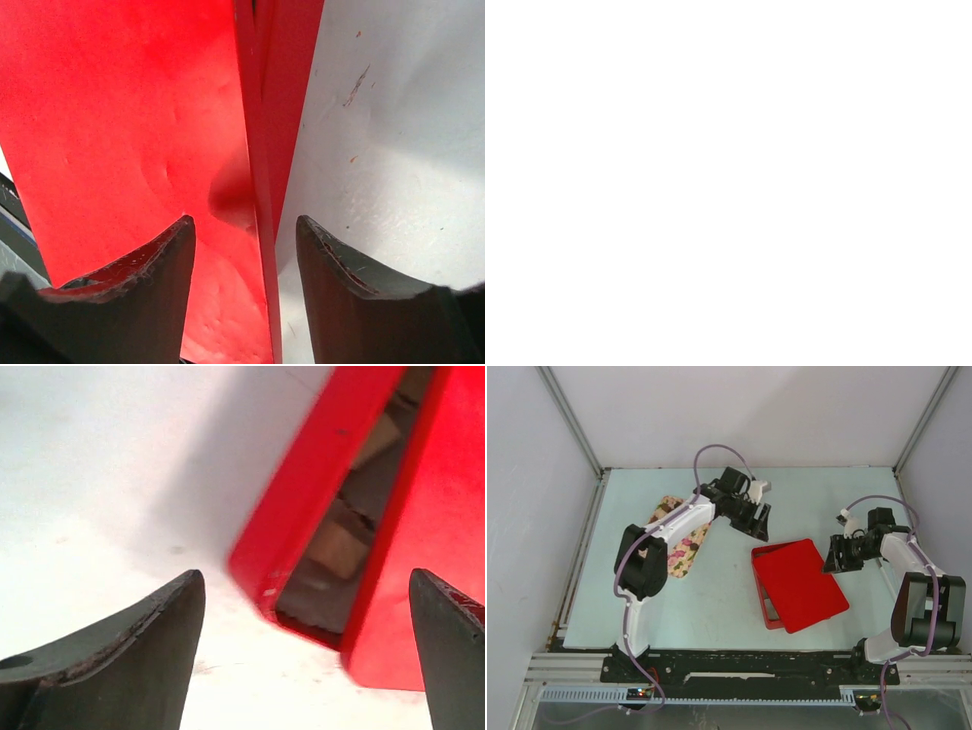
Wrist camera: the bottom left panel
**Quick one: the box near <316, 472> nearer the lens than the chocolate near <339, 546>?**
yes

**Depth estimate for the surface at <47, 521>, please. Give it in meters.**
0.217 m

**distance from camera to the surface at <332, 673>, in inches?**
11.4 in

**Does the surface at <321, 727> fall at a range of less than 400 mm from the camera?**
yes

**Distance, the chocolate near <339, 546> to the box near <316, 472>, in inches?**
2.3 in

